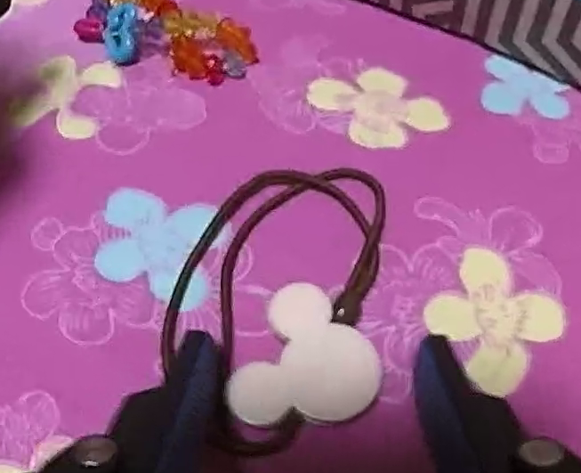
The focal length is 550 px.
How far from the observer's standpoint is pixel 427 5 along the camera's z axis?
18.8 cm

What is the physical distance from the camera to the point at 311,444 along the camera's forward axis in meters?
0.118

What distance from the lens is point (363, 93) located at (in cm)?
17.7

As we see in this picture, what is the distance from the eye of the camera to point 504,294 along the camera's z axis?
137 millimetres

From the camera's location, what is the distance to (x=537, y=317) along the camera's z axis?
13.3 cm

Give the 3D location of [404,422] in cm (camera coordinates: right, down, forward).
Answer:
(2.6, 4.4, 12.0)

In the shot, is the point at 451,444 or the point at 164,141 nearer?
the point at 451,444

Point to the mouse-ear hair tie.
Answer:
(306,356)

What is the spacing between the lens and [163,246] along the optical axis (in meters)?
0.147

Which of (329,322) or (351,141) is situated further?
(351,141)

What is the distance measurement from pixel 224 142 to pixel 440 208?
0.069 meters

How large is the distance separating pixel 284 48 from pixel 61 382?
0.135 meters

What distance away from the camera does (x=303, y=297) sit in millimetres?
134

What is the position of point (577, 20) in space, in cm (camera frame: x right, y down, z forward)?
(9.7, -7.2, 15.5)

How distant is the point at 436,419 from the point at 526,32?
14.3 cm

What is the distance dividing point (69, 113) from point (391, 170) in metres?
0.111

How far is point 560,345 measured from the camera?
12.8 cm

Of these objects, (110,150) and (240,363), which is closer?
(240,363)
